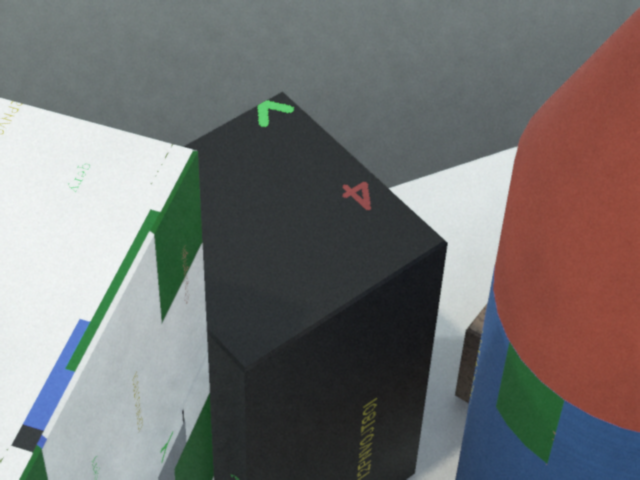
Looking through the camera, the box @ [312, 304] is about 0.388 meters away.
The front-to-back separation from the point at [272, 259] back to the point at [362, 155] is 0.668 meters.
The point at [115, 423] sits 0.311 meters from the camera.
